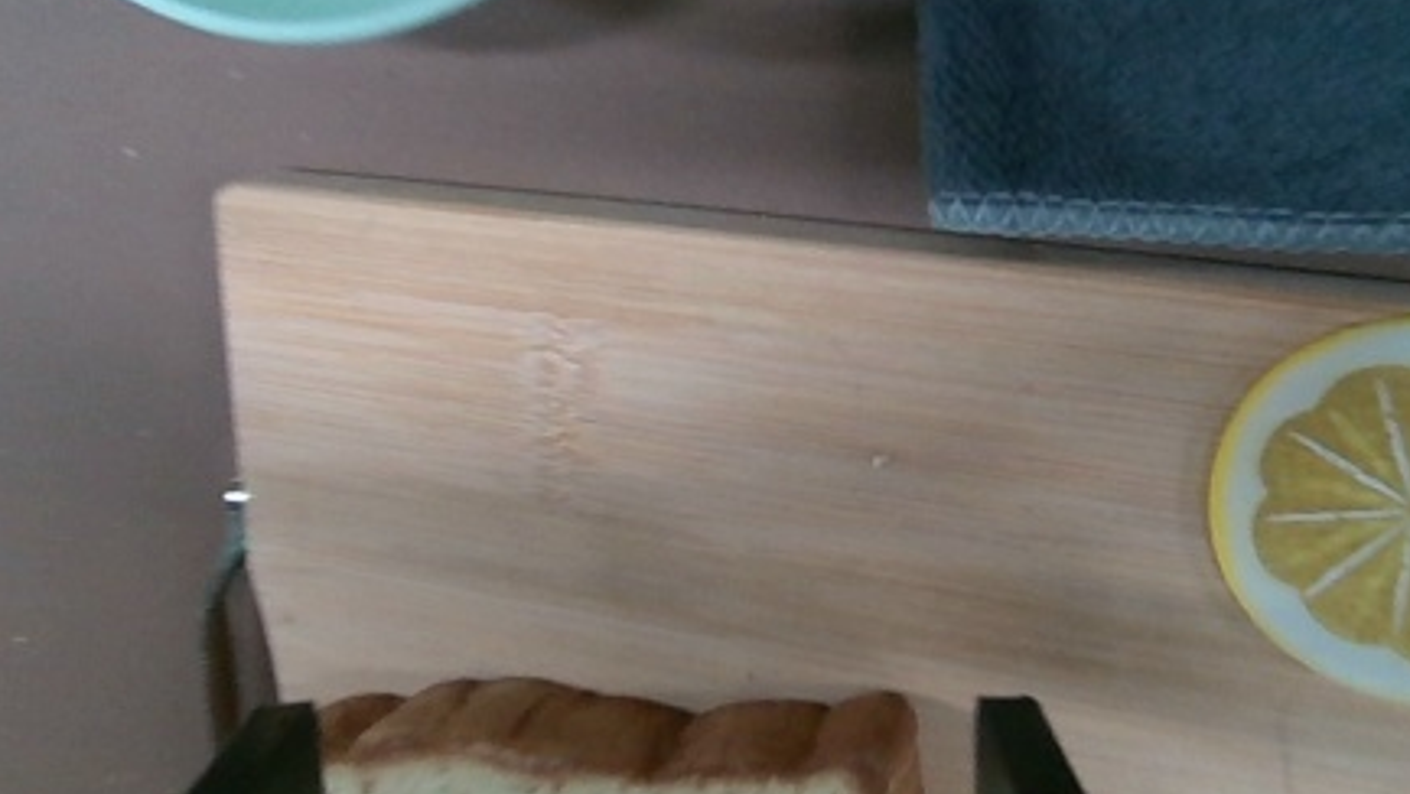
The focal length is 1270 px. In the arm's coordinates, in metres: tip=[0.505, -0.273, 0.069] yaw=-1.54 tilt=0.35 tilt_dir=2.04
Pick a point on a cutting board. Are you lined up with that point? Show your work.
Cutting board: pixel (695, 460)
Spot straight below the gripper: (767, 543)
Offset right in the image ≈ -0.013 m
Offset up in the image ≈ 0.014 m
Image right, in the arm's axes = (cos(yaw), sin(yaw)) = (cos(-1.54), sin(-1.54)) = (0.031, -1.000)
Image up, in the arm's axes = (-sin(yaw), cos(yaw)) = (1.000, 0.031)
Move = offset right × image right + offset up × image up = -0.013 × (0.031, -1.000) + 0.014 × (1.000, 0.031) = (0.014, 0.013) m
Target = tip + move = (0.505, -0.273) + (0.014, 0.013) = (0.519, -0.260) m
Distance to move = √(0.014² + 0.013²) = 0.019 m
Lined up (within 0.02 m)? 0.019 < 0.02, so yes
